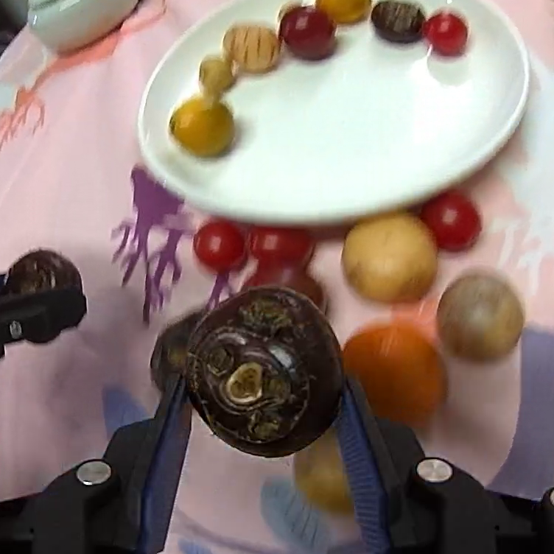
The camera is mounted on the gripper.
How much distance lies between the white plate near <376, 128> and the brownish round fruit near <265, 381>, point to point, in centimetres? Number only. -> 20.2
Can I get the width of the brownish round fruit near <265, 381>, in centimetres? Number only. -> 4.0
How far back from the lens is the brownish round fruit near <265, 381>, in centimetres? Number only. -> 10.5
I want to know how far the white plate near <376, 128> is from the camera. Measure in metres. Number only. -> 0.259
